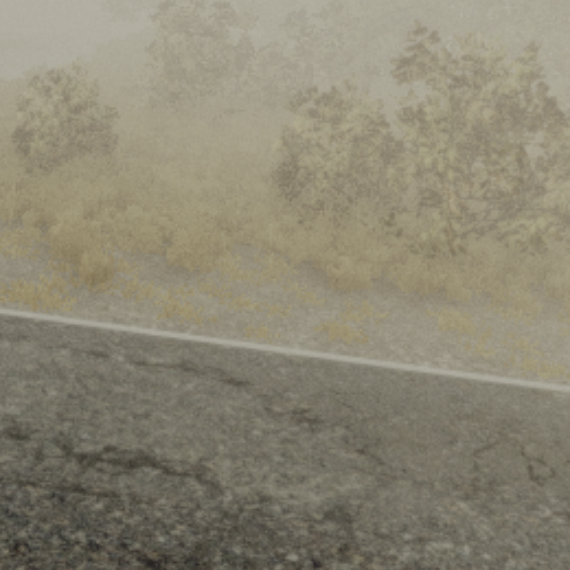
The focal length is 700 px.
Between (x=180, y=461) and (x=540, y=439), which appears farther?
(x=540, y=439)

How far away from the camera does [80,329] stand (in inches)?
310

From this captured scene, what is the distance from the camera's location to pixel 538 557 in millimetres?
5620

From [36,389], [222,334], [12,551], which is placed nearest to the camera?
[12,551]

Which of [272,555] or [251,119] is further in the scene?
[251,119]

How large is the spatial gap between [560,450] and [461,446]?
97 cm

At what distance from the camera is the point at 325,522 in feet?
18.3

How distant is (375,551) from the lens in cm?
539

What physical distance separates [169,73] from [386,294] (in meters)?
10.7

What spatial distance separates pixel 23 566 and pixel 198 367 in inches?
122

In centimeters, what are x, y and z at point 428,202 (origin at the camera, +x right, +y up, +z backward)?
(227, 136, -1179)

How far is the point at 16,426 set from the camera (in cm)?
602

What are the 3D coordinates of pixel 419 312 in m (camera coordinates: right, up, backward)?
(1.79, -0.36, -9.98)

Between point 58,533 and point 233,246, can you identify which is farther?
point 233,246

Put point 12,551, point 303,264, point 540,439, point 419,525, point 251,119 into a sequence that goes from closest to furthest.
point 12,551 → point 419,525 → point 540,439 → point 303,264 → point 251,119

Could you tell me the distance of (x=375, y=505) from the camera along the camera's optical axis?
5.86 m

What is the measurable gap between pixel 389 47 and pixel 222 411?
772 inches

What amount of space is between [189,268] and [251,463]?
181 inches

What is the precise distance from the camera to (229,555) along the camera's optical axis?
510 centimetres

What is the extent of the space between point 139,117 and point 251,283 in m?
9.85

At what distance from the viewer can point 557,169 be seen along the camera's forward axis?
11.2 m

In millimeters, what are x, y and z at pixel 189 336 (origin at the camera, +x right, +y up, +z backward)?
(-1149, -595, -8134)

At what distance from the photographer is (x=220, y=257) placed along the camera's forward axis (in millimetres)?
10826
